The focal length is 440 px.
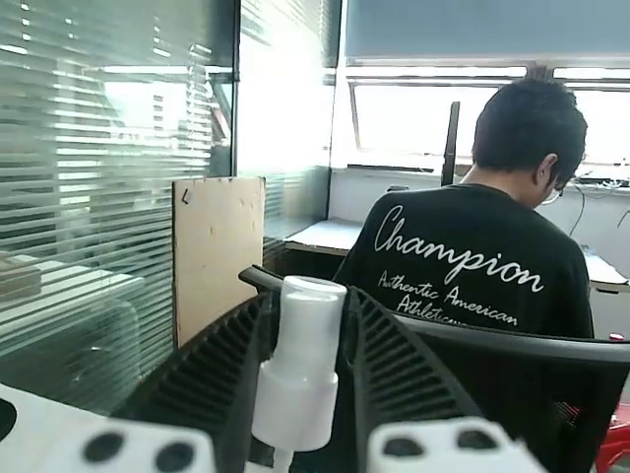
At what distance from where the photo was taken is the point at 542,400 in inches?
20.40

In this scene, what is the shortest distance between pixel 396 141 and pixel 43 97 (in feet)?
5.294

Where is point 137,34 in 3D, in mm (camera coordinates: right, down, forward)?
(-406, -441, 974)

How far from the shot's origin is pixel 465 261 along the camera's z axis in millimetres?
693

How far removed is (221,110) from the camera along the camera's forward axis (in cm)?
129.6

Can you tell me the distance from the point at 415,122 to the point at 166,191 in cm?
134.4

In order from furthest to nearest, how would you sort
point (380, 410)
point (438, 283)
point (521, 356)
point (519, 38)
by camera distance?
1. point (519, 38)
2. point (438, 283)
3. point (521, 356)
4. point (380, 410)

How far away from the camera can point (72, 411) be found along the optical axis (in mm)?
581

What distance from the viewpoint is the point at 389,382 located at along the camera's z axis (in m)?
0.093

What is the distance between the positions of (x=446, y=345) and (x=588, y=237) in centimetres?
168.7

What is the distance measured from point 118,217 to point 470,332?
0.821m

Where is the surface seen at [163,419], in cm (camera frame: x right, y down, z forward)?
(-3.0, 3.4, 8.4)

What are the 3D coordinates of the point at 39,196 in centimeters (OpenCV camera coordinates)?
(-51.6, -7.4, 81.1)

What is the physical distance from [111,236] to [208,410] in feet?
3.313

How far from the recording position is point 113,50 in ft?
3.008

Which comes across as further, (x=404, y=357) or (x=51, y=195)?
(x=51, y=195)

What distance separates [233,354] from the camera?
0.102 m

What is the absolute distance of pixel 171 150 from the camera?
1123mm

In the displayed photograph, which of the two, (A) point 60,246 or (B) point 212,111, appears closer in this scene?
(A) point 60,246

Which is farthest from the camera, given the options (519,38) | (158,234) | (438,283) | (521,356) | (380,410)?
(519,38)

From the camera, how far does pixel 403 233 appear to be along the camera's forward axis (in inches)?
29.89

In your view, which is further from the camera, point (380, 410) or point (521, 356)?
point (521, 356)

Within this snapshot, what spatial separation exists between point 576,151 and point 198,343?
2.712 ft
